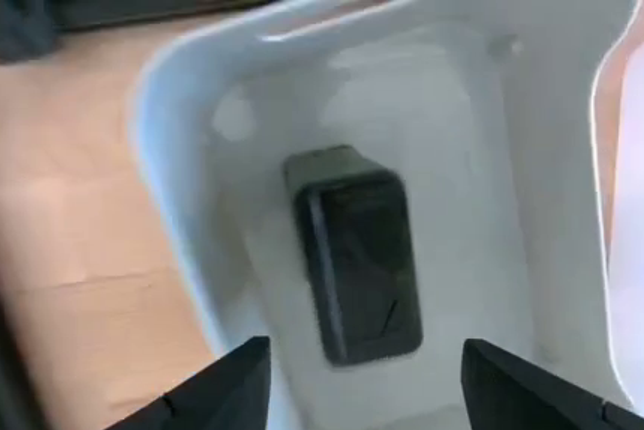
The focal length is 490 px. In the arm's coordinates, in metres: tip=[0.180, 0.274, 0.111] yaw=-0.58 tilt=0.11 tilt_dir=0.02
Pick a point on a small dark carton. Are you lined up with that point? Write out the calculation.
Small dark carton: pixel (354, 271)
Where the gripper would land: (344, 307)
Gap right in the image ≈ 0.002 m
Gap up in the image ≈ 0.011 m
Image right, in the arm's axes = (cos(yaw), sin(yaw)) = (cos(-0.58), sin(-0.58)) = (0.836, -0.548)
Image up, in the arm's axes = (-sin(yaw), cos(yaw)) = (0.548, 0.836)
Move = gap right * image right + gap up * image up = 0.002 * (0.836, -0.548) + 0.011 * (0.548, 0.836) = (0.008, 0.008) m
New position = tip + move = (0.180, 0.274) + (0.008, 0.008) = (0.188, 0.282) m
Length of the move = sqrt(0.008^2 + 0.008^2) = 0.011 m
Lined up (within 0.02 m)? 0.011 < 0.02, so yes
